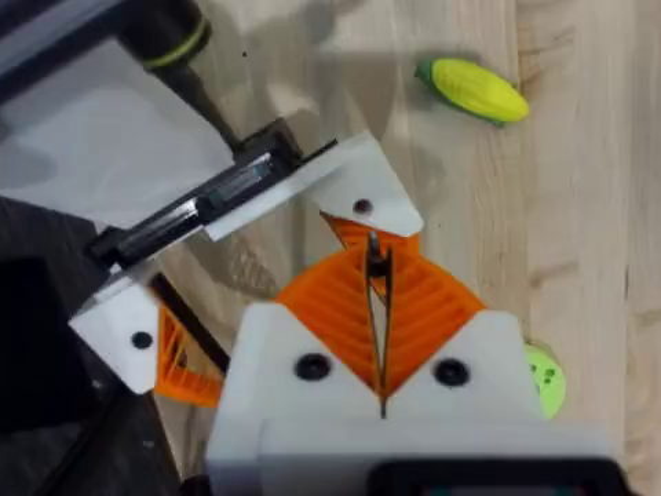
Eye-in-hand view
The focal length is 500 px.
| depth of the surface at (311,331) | 6.2 inches |
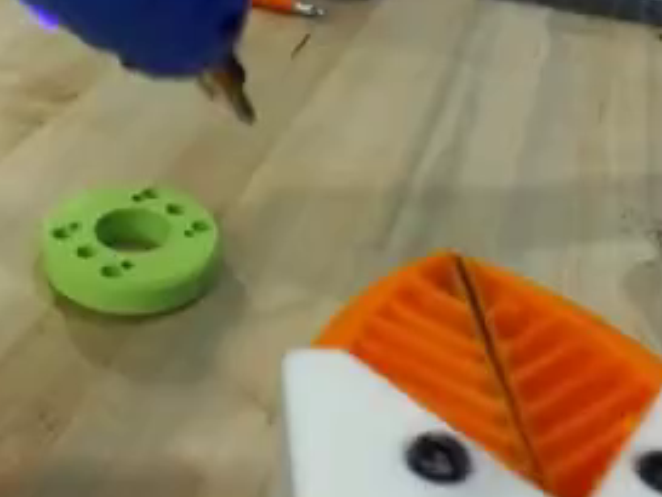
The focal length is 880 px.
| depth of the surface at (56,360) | 15.0 inches |
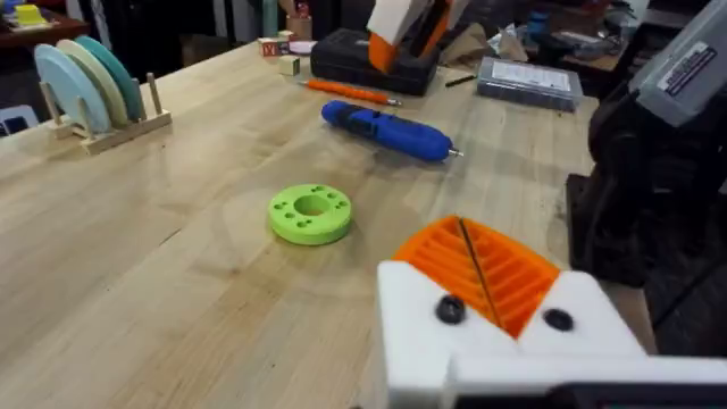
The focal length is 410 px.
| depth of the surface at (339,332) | 13.3 inches |
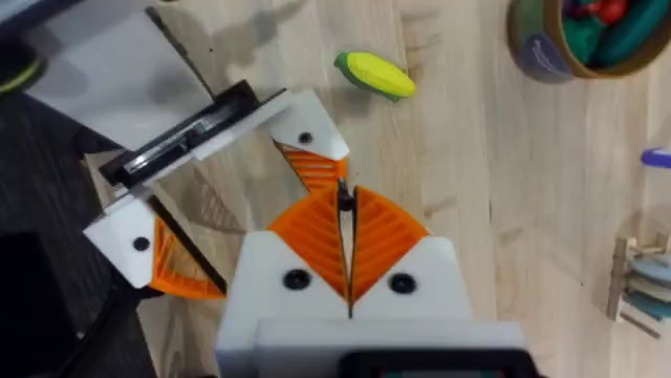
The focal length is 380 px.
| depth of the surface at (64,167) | 47.1 inches |
